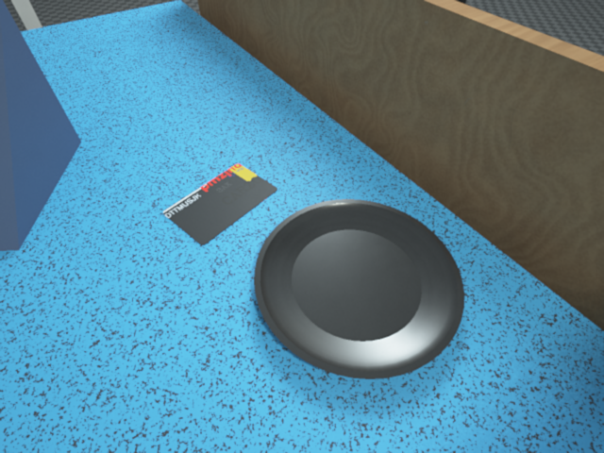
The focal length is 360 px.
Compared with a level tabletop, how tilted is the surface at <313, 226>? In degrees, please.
Around 20°
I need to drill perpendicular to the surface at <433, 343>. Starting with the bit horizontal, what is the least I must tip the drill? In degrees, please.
Around 63°
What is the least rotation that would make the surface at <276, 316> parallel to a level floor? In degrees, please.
Around 26°
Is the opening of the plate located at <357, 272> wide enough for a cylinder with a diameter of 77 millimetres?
Yes
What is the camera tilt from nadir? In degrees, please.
Around 40°
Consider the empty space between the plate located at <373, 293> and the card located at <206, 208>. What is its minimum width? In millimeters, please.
Around 37 millimetres
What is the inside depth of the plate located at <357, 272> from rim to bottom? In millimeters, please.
Around 9 millimetres
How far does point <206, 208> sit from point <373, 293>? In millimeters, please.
Around 155 millimetres
